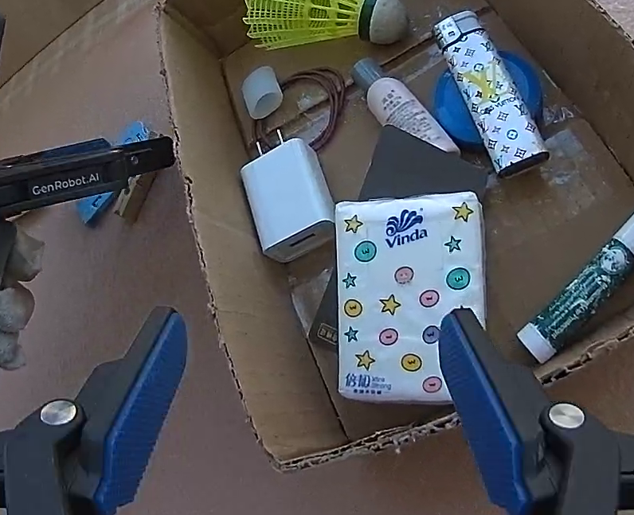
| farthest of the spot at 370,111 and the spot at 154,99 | the spot at 154,99 |
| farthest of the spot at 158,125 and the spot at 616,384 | the spot at 158,125 |
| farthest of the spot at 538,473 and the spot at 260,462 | the spot at 260,462 |
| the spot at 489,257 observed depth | 8 inches |
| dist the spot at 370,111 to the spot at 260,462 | 7 inches |
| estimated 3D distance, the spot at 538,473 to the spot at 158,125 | 12 inches |
